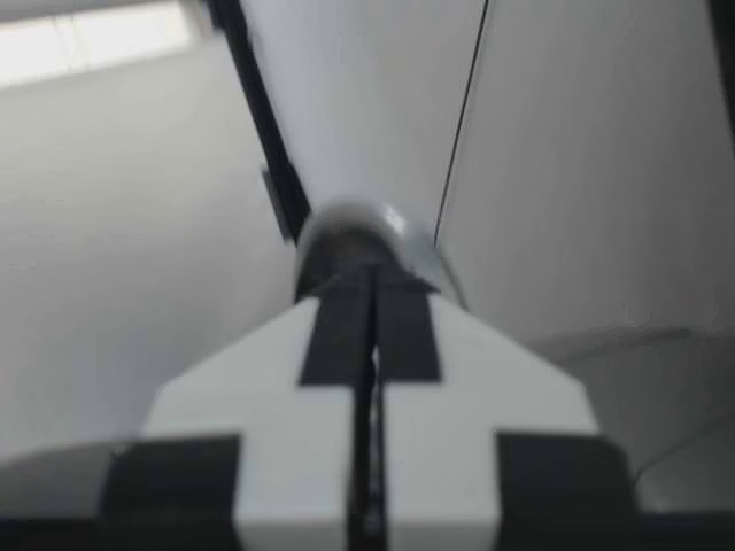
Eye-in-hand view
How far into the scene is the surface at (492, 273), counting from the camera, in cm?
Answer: around 52.9 cm
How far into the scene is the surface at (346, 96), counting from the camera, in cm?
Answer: around 65.1 cm
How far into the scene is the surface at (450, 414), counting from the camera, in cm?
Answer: around 7.0 cm
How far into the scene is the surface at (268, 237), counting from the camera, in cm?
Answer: around 84.0 cm
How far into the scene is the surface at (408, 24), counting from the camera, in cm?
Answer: around 53.2 cm
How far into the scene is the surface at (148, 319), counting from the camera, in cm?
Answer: around 83.6 cm
